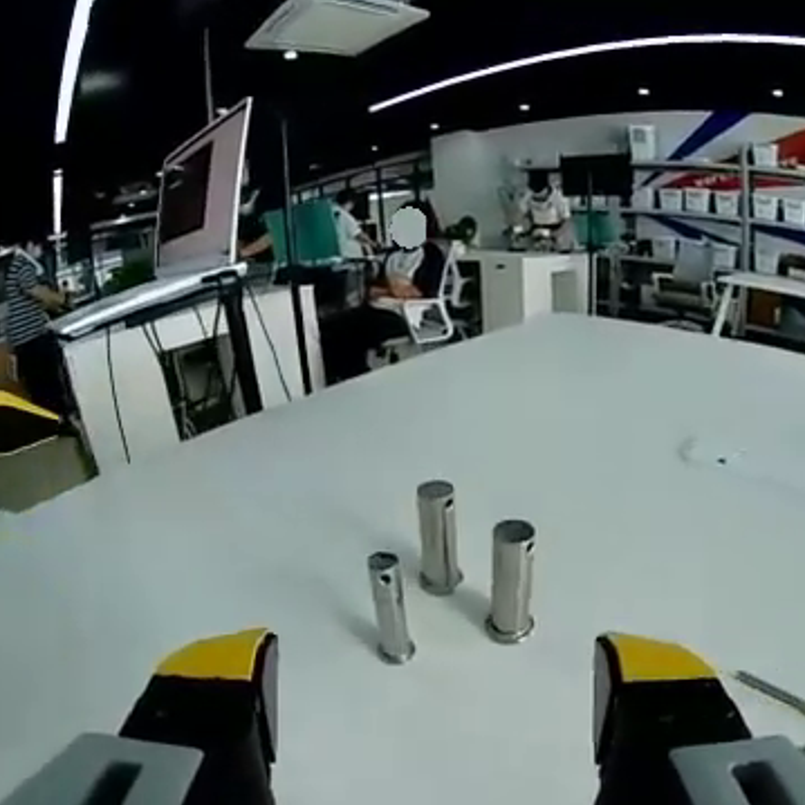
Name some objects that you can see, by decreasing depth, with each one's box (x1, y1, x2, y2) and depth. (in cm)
1. white storage bin: [628, 126, 657, 161]; 403.1 cm
2. white storage bin: [684, 188, 711, 213]; 382.5 cm
3. white storage bin: [713, 191, 740, 218]; 358.5 cm
4. white desk: [460, 249, 590, 332]; 324.1 cm
5. white storage bin: [751, 144, 778, 168]; 309.1 cm
6. silver metal cylinder: [417, 480, 464, 594]; 25.5 cm
7. silver metal cylinder: [487, 520, 536, 644]; 21.6 cm
8. silver metal cylinder: [368, 552, 415, 664]; 21.1 cm

